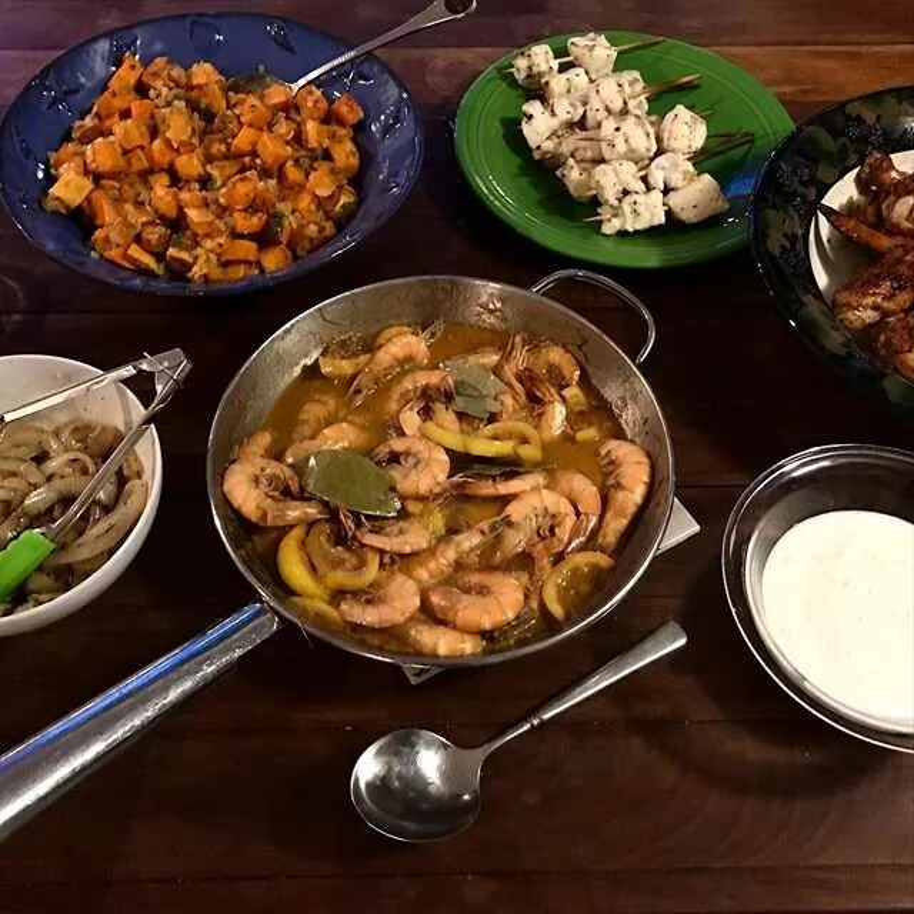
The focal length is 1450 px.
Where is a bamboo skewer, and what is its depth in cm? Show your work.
Pixel: (617, 50)
Opposite edges: (504, 69), (664, 40)
Size in pixels = √((664 - 504)² + (69 - 40)²) = 163 px
Physical size ≈ 13.5 cm
Distance from the camera = focal length × physical size / size in pixels = 1450 × 13.5 / 163 = 120.1 cm
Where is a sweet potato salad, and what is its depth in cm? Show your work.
Pixel: (207, 172)
Opposite edges: (50, 166), (353, 174)
Size in pixels = √((353 - 50)² + (174 - 166)²) = 303 px
Physical size ≈ 21.6 cm
Distance from the camera = focal length × physical size / size in pixels = 1450 × 21.6 / 303 = 103.4 cm
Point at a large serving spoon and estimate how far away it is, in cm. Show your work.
Pixel: (450, 771)
Opposite edges: (362, 814), (684, 634)
Size in pixels = √((684 - 362)² + (814 - 634)²) = 369 px
Physical size ≈ 21.5 cm
Distance from the camera = focal length × physical size / size in pixels = 1450 × 21.5 / 369 = 84.5 cm
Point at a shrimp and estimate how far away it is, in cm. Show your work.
Pixel: (621, 489)
Opposite edges: (607, 554), (629, 442)
Size in pixels = √((629 - 607)² + (554 - 442)²) = 114 px
Physical size ≈ 7.2 cm
Distance from the camera = focal length × physical size / size in pixels = 1450 × 7.2 / 114 = 91.6 cm
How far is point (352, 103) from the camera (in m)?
1.079
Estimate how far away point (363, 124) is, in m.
1.087
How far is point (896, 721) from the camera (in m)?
0.858
